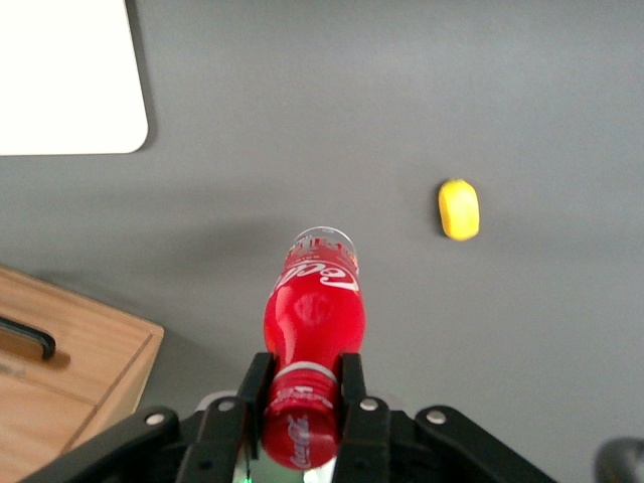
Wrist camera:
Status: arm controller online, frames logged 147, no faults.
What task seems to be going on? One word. Grasping
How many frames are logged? The status message says 147 frames are logged.
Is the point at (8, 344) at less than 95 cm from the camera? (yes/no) yes
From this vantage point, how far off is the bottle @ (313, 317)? around 16.1 cm
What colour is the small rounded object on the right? Bright yellow
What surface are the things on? They are on a plain grey surface.
